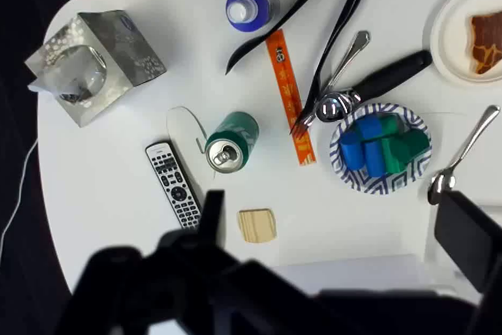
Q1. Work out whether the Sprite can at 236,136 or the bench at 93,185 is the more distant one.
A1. The bench is further away.

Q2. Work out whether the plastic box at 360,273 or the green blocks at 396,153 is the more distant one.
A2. The plastic box is further away.

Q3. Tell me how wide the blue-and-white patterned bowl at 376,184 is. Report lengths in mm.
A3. Somewhere near 151 millimetres.

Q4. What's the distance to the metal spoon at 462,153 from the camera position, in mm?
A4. It's roughly 626 millimetres from the lens.

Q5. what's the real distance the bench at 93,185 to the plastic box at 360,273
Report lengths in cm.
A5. 52.8 centimetres

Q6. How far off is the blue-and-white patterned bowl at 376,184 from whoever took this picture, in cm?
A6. Maybe 63.3 centimetres.

